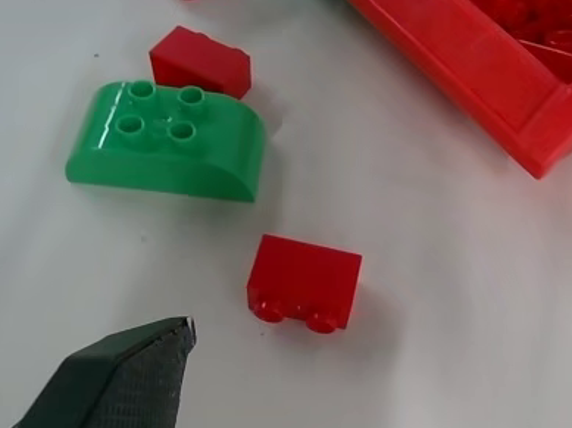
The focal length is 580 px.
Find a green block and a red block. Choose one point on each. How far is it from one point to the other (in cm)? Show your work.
Green block: at (149, 137), depth ≈ 18.7 cm
Red block: at (299, 281), depth ≈ 17.5 cm
Difference in the image plane ≈ 6.9 cm
Depth difference = 18.7 - 17.5 = 1.2 cm
Straight-line distance = sqrt(difference in the image plane^2 + depth difference^2) = sqrt(6.9^2 + 1.2^2) = 7.0 cm
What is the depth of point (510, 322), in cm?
19.6
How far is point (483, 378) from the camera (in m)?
0.185
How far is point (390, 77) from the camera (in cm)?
24.7
